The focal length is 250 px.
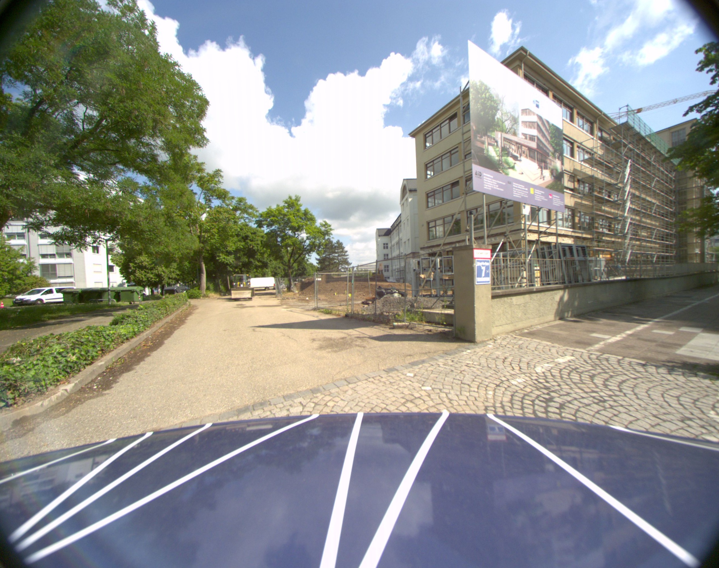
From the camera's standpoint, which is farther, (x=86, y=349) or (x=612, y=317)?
(x=612, y=317)

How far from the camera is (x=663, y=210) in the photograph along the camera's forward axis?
44611 millimetres

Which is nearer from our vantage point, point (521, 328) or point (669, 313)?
point (521, 328)

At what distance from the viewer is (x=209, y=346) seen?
20.4 feet

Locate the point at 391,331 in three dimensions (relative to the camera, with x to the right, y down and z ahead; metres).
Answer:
(0.83, 1.19, 6.79)

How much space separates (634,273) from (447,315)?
1018cm

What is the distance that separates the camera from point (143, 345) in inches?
250

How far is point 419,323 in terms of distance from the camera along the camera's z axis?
24.9ft

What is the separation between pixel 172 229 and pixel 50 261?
48.9 m

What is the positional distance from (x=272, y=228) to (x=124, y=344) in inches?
1092

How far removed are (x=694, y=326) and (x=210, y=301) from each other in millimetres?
28108

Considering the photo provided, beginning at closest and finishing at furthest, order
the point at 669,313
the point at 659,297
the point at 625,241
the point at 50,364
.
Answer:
the point at 50,364 → the point at 669,313 → the point at 659,297 → the point at 625,241

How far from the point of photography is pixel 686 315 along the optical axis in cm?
792

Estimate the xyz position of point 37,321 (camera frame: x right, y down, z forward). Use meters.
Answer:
(-12.80, 1.38, 9.98)

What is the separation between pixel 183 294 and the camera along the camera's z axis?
18.5 metres

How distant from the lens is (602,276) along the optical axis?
8.91m

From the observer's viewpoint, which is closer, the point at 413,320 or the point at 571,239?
the point at 413,320

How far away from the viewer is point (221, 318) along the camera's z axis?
11.5 meters

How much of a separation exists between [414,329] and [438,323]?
875mm

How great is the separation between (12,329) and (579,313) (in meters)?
18.7

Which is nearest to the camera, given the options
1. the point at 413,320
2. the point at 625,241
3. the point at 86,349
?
the point at 86,349

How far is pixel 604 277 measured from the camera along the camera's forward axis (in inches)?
362

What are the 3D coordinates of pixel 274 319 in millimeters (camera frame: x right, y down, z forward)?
(-3652, 1391, 10633)
